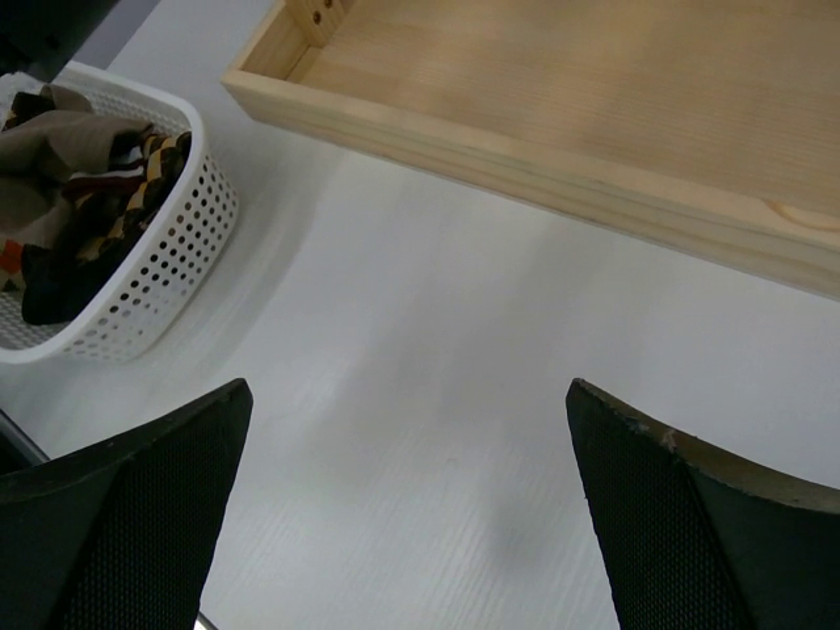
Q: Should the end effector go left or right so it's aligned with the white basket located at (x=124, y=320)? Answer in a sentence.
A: To grasp the white basket located at (x=124, y=320), the jaws have to slide left.
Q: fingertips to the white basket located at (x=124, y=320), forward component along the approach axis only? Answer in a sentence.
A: In the pointing direction, the distance still to close between the jaws and the white basket located at (x=124, y=320) is 16.3 cm.
